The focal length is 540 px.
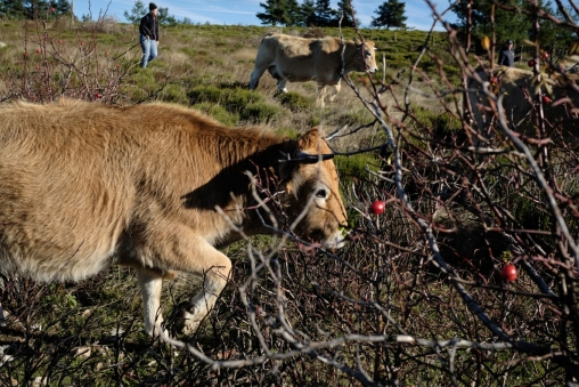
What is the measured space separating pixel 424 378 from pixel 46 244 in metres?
2.93

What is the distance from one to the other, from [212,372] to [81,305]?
102 inches

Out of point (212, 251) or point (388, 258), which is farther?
point (212, 251)

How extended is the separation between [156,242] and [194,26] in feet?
172

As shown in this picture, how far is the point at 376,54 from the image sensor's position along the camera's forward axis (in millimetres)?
32226

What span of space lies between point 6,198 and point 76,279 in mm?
829

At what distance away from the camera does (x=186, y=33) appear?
133 feet

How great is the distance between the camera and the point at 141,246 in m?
4.27

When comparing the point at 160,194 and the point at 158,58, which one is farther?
the point at 158,58

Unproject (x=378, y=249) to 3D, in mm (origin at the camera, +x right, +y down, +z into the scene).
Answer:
(508, 318, 3068)

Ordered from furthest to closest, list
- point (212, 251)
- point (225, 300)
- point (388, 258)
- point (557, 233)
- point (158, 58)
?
point (158, 58), point (212, 251), point (225, 300), point (388, 258), point (557, 233)

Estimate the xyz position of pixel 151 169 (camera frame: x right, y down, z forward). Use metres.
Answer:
(-1.10, -0.19, 4.30)

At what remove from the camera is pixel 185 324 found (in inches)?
185

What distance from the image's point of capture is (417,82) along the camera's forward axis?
26339 millimetres

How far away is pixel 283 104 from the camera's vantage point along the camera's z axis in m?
17.0

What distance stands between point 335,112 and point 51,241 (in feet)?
39.5

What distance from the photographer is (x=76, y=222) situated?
13.6 ft

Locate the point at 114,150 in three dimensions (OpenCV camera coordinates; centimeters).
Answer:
(-139, -34, 427)

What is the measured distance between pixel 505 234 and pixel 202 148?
2859 millimetres

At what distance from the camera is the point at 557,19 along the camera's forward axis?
166cm

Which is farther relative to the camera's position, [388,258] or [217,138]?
[217,138]

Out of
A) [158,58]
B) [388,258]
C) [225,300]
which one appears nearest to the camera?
[388,258]

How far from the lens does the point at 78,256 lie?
165 inches
